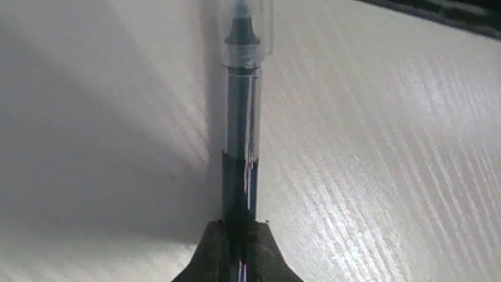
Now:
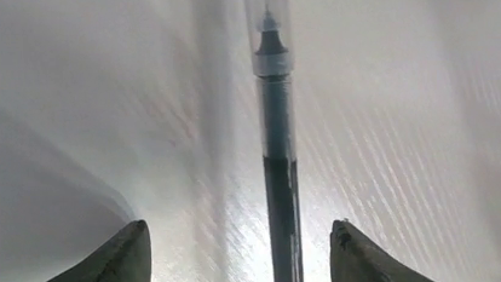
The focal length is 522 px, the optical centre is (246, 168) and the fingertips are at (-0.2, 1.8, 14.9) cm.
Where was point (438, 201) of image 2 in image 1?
[490, 244]
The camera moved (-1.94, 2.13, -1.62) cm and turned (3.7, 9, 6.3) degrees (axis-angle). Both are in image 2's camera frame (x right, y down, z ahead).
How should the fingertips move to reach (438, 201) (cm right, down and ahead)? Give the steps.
In image 1: (490, 244)
Lens distortion: small
Without the rotation = (490, 244) rotated by (-3.7, -9, -6.3) degrees = (406, 252)
Disparity in y = 252 − 201 = 51 px
Pixels from centre = 252 − 168 = 84 px
Depth = (focal length × move down − pixels from centre × move ahead) / disparity = (522 × 2.13 − 84 × (-1.62)) / 51 = (1111.86 − (-136.08)) / 51 = 1247.94 / 51 = 24.5 cm
Right of the camera = (x − centre x) × depth / focal length = (438 − 246) × 24.5 / 522 = 9.0 cm
Down from the camera = (y − centre y) × depth / focal length = (201 − 168) × 24.5 / 522 = 1.5 cm
From the fingertips = (right, down, depth) − fingertips = (9.0, 1.5, 24.5) − (-0.2, 1.8, 14.9) = (9.2, -0.3, 9.6) cm
Is that point where the fingertips would close? no
